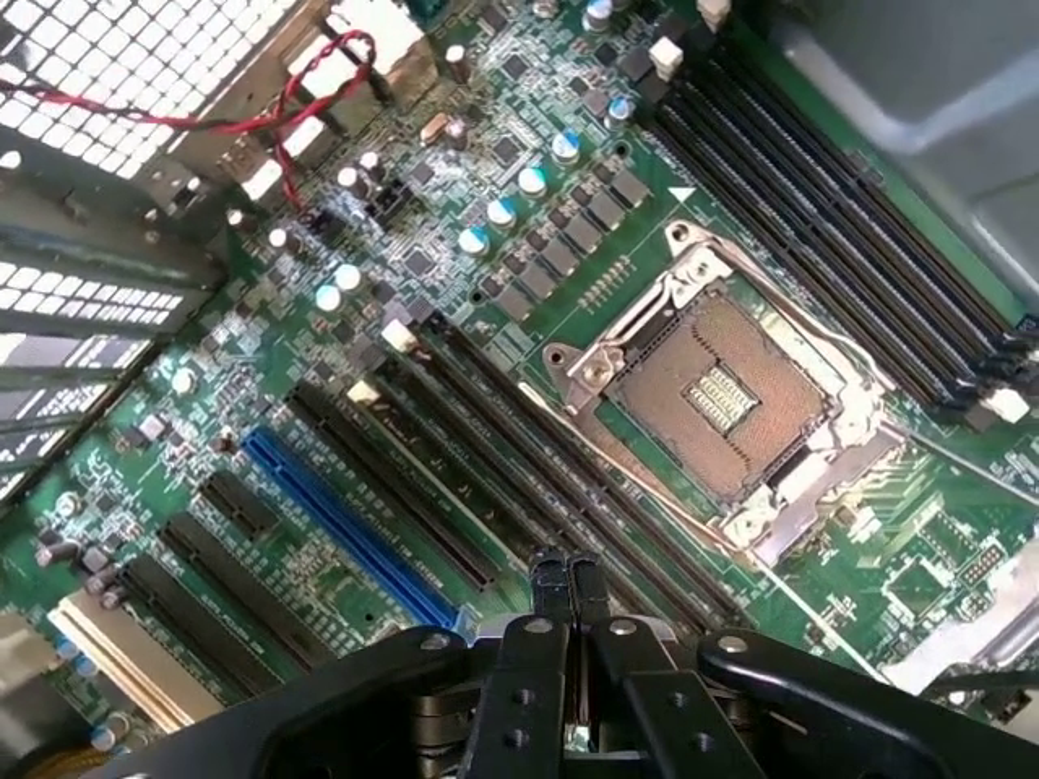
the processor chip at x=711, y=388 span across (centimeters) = 5.8
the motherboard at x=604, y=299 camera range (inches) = 8.2
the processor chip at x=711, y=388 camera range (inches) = 8.1
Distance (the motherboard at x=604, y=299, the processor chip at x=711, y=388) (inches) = 1.8
